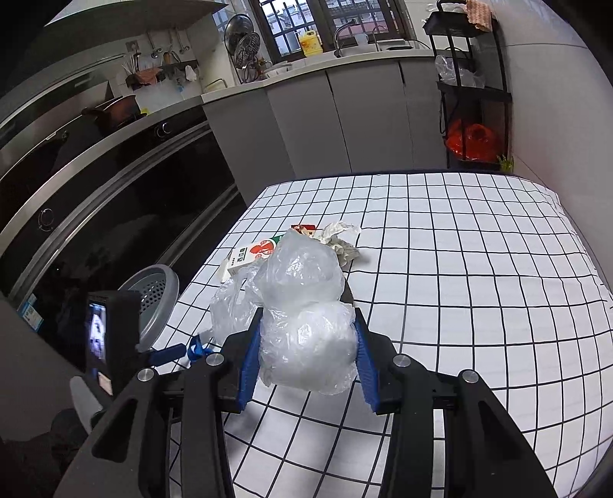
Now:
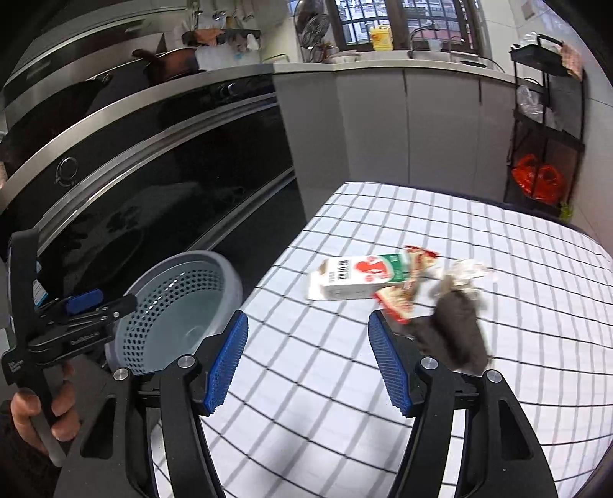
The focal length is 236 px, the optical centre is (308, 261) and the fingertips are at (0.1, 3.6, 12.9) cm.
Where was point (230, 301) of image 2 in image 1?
[168, 296]
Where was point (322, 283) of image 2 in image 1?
[228, 268]
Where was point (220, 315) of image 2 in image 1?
[161, 304]
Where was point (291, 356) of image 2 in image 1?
[206, 324]
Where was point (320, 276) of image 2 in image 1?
[227, 263]
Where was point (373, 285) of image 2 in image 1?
[260, 261]
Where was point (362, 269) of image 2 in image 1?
[255, 251]
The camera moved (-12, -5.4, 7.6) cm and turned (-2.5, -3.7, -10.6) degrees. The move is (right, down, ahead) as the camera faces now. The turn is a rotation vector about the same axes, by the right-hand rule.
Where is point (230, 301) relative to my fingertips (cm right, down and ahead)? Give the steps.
Same point in image 1: (168, 296)
Lens distortion: too large to triangulate
Estimated depth ≈ 29.2 cm
Right of the camera ≈ -10.1 cm
Down from the camera ≈ 5.2 cm
Offset = (right, down, depth) − fingertips = (-10.1, 5.2, 29.2) − (0.1, 3.6, 12.9) = (-10.2, 1.6, 16.3) cm
Between the fingers? no
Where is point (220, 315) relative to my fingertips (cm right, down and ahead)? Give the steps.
Same point in image 1: (161, 304)
Lens distortion: large, but it has little effect on this depth
With the camera's turn undone = (161, 304) rotated by (2.5, 3.7, 10.6) degrees = (178, 267)
Disparity in y = 267 − 315 = -48 px
Pixels from centre = 267 − 261 = 6 px
Depth = (focal length × move down − pixels from centre × move ahead) ÷ disparity = (236 × (-5.4) − 6 × 7.6) ÷ (-48) = (-1274.4 − 45.6) ÷ (-48) = -1320 ÷ (-48) = 27.5 cm
Right of the camera ≈ -10.9 cm
Down from the camera ≈ 6.7 cm
Offset = (right, down, depth) − fingertips = (-10.9, 6.7, 27.5) − (0.1, 3.6, 12.9) = (-11.0, 3.1, 14.6) cm
Between the fingers? no
